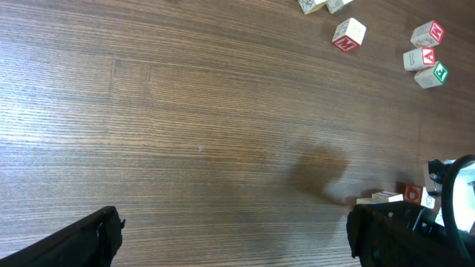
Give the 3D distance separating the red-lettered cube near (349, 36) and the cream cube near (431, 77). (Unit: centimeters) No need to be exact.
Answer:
18 cm
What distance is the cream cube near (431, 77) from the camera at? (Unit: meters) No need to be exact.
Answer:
0.40 m
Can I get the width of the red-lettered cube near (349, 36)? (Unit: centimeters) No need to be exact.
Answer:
4 cm
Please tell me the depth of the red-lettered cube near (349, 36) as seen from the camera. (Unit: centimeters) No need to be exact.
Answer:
34 cm
